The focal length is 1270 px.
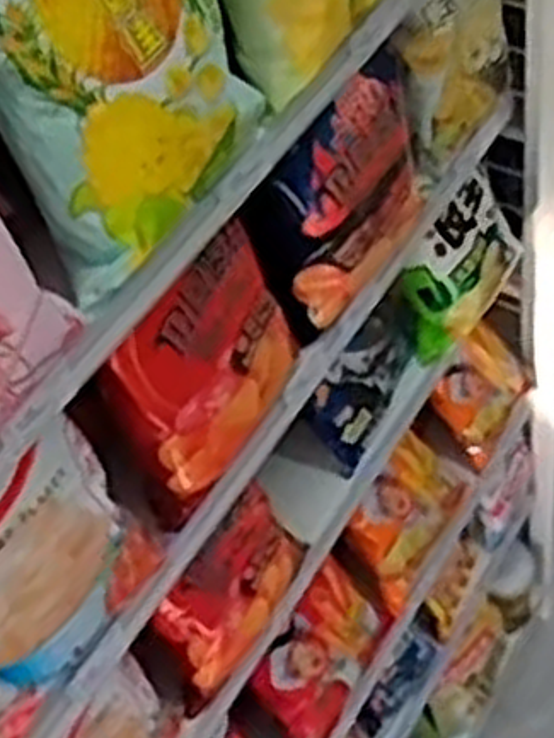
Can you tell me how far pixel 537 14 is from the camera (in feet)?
3.490

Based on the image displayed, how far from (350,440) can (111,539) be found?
364 millimetres

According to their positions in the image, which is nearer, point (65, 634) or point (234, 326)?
point (65, 634)

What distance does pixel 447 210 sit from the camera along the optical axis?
1.083 metres

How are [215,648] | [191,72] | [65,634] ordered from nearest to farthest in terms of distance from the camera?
[191,72] → [65,634] → [215,648]

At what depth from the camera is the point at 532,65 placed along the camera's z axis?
1.114 metres

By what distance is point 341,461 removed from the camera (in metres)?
1.106

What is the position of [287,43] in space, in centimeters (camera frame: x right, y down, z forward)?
(0.6, -19.4, 74.4)

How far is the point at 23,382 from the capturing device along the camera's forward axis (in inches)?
24.26

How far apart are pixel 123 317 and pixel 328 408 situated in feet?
1.381

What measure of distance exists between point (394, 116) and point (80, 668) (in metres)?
0.418

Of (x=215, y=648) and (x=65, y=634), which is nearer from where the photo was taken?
(x=65, y=634)

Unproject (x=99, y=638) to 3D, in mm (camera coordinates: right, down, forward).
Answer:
(-106, 159, 787)

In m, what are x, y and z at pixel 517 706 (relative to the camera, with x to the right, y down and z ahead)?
(0.311, 0.432, 1.695)

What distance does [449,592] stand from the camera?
4.788 ft

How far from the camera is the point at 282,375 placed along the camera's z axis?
2.926 feet

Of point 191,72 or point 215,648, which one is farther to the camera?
point 215,648

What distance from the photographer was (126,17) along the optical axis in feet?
2.016

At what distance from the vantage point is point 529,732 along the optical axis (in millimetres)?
1676

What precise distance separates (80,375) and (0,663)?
0.555 feet

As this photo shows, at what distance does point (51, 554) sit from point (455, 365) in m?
0.653

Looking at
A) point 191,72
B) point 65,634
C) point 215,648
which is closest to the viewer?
point 191,72

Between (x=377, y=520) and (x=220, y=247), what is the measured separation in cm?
47.7
